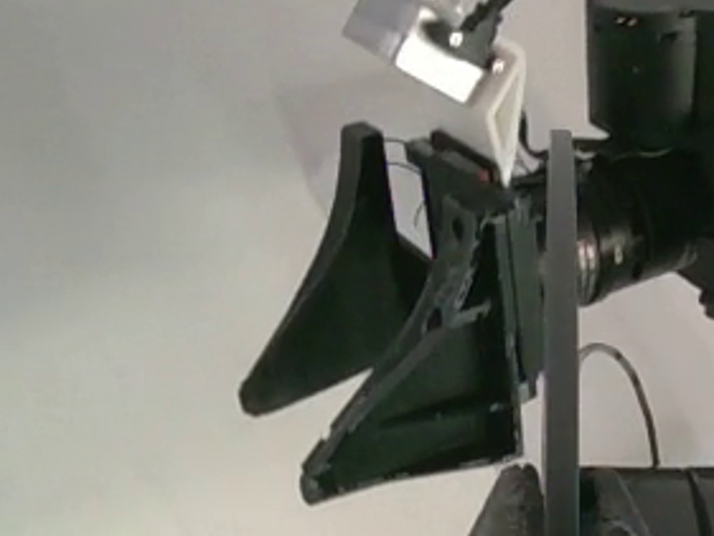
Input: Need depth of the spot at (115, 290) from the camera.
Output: 0.592m
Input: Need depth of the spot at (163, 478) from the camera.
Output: 0.553m
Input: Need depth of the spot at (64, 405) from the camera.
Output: 0.549m
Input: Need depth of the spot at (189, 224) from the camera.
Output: 0.636m
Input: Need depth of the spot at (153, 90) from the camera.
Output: 0.671m
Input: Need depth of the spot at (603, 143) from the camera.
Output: 0.427m
